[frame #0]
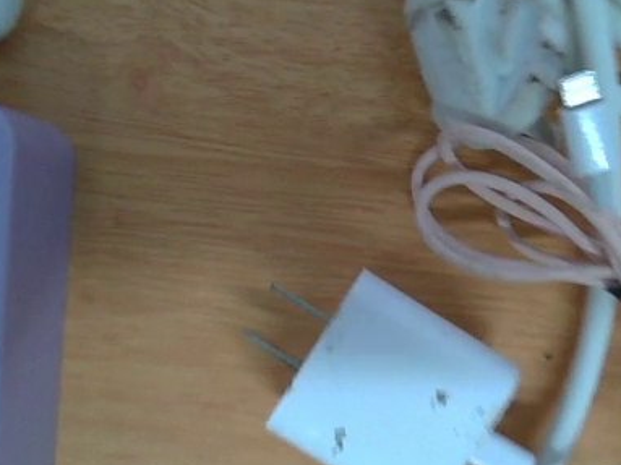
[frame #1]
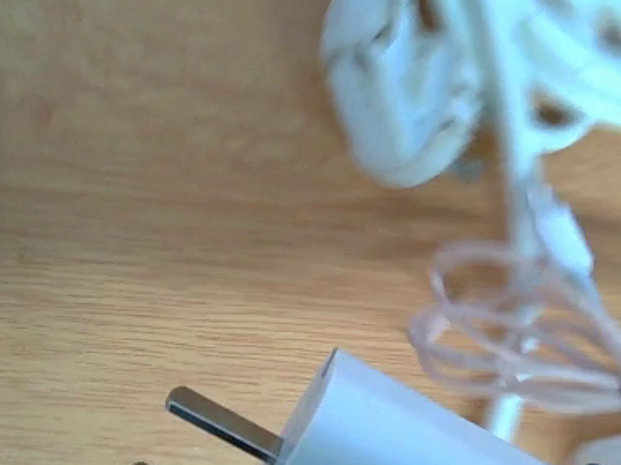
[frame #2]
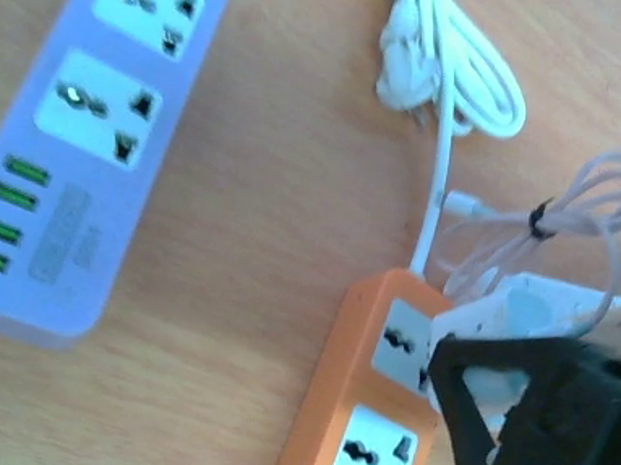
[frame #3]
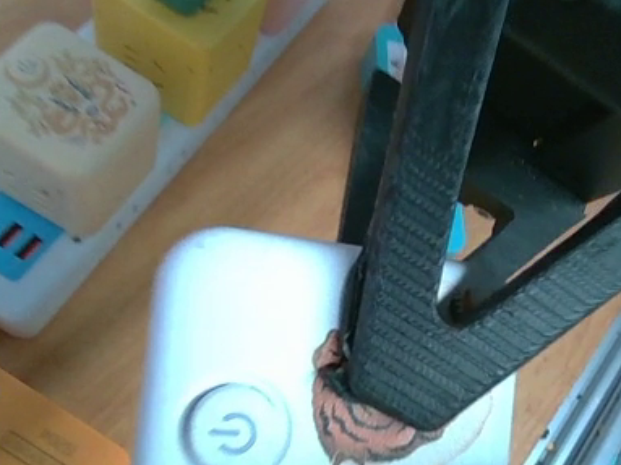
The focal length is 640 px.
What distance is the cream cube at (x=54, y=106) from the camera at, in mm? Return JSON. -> {"answer_mm": 257}
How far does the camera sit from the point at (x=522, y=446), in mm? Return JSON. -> {"answer_mm": 335}
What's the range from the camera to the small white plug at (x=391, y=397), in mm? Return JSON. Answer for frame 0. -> {"answer_mm": 131}
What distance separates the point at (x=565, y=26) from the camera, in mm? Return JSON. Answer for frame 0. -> {"answer_mm": 137}
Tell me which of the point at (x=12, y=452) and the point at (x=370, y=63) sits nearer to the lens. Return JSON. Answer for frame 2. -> {"answer": "point at (x=12, y=452)"}
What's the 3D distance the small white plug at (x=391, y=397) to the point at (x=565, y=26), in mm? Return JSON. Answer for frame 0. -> {"answer_mm": 89}
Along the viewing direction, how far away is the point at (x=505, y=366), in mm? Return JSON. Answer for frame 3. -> {"answer_mm": 85}
